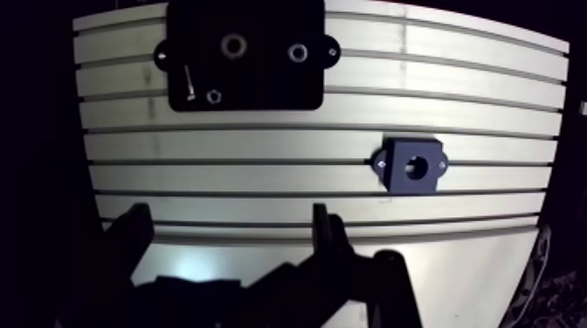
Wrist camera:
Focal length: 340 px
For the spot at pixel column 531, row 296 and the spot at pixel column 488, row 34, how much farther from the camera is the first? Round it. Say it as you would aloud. fourteen centimetres
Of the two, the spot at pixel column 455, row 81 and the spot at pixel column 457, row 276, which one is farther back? the spot at pixel column 457, row 276
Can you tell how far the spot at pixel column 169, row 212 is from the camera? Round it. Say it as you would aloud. forty-nine centimetres
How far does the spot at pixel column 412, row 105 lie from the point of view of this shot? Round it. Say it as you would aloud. forty-four centimetres
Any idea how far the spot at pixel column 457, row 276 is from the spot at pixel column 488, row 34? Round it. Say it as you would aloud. forty-two centimetres
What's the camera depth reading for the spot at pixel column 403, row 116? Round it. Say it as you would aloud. forty-four centimetres
